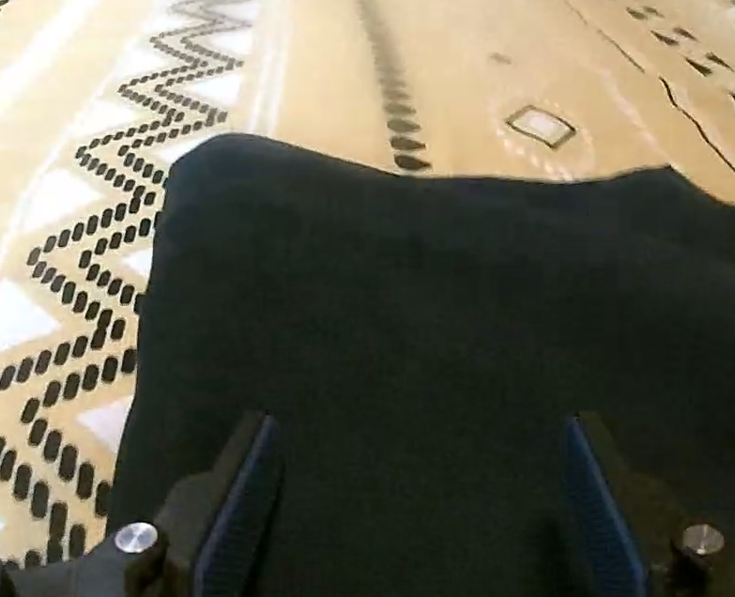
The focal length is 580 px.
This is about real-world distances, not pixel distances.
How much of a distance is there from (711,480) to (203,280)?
0.15 m

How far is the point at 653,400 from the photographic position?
0.480 feet

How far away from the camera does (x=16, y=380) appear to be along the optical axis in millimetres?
145

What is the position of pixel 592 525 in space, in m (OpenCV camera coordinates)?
(0.037, 0.038, 0.085)

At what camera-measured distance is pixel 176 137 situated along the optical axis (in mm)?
247

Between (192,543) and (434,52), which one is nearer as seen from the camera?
(192,543)

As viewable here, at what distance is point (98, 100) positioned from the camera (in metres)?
0.27

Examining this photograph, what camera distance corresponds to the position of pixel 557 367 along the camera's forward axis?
14.9 centimetres

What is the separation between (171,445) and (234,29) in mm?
313

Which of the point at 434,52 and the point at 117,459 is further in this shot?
the point at 434,52

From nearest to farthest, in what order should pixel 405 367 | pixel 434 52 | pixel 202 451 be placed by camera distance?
pixel 202 451
pixel 405 367
pixel 434 52

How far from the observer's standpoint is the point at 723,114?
1.330 ft

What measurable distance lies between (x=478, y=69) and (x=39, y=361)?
31.4 centimetres

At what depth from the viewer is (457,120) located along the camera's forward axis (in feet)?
0.97

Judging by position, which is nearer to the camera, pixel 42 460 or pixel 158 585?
pixel 158 585

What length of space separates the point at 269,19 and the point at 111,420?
0.32m

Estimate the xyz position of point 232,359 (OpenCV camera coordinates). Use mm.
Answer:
(-34, 15, 141)

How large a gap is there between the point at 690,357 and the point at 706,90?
1.345 ft

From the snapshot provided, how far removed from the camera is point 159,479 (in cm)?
11.8

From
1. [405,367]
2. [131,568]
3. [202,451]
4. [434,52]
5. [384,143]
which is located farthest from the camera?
[434,52]

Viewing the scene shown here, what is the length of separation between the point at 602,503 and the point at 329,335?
0.08 m

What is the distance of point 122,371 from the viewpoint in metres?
0.16

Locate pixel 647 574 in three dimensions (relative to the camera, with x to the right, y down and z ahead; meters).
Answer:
(0.036, 0.037, 0.064)
